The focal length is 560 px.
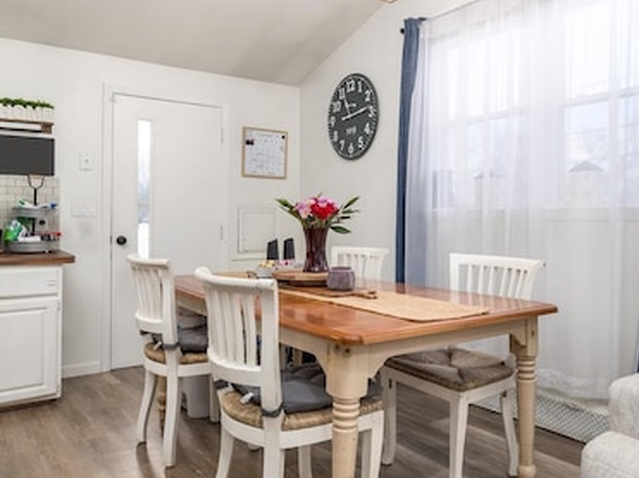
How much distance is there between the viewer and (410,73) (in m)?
3.76

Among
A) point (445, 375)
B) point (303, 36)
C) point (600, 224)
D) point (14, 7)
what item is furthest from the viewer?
point (303, 36)

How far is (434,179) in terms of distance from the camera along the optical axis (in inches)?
143

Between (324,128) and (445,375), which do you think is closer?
(445,375)

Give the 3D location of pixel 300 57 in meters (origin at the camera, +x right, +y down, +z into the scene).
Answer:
(-0.14, -1.49, 4.64)

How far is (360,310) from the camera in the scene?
197cm

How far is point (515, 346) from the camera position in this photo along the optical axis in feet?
6.72

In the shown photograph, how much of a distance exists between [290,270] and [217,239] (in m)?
2.01

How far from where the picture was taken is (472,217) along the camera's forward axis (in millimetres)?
3387

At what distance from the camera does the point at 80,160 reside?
4.14 m

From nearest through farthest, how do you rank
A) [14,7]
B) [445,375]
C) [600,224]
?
[445,375], [600,224], [14,7]

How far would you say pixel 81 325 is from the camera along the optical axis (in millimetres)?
4164

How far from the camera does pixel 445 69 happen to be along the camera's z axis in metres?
3.56

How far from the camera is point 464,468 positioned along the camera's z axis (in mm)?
2365

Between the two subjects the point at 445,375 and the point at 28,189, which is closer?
the point at 445,375

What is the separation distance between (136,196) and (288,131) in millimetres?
1442

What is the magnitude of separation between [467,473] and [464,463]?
0.11 metres

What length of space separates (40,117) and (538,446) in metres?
3.64

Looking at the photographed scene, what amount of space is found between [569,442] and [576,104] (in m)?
1.71

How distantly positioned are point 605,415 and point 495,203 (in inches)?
51.3

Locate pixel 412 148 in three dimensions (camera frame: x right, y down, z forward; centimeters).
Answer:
(64, -61, 374)

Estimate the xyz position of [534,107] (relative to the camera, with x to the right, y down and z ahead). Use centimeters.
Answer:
(119, -73, 296)

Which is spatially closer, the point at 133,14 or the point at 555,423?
the point at 555,423
